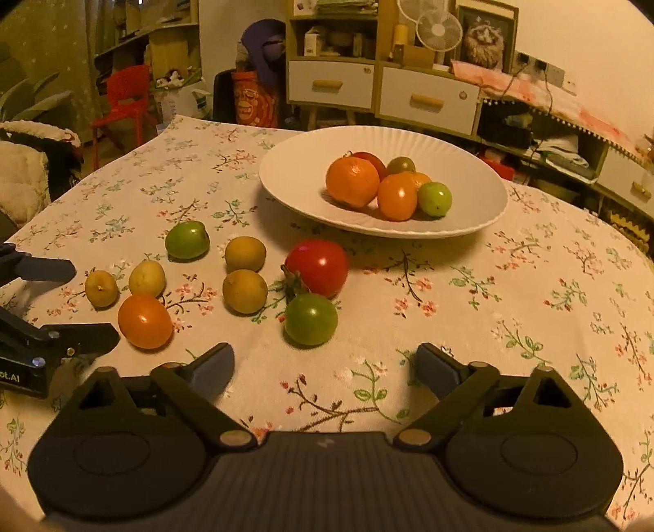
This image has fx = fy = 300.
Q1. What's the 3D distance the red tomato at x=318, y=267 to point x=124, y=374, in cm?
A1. Looks like 13.0 cm.

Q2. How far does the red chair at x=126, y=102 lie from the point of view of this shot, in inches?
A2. The depth is 48.2 in.

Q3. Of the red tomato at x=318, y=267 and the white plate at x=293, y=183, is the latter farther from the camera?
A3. yes

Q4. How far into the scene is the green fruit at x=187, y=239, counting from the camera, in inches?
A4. I'd estimate 7.9 in.

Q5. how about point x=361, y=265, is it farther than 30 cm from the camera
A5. no

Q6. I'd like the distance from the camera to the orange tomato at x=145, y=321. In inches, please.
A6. Its depth is about 5.7 in.

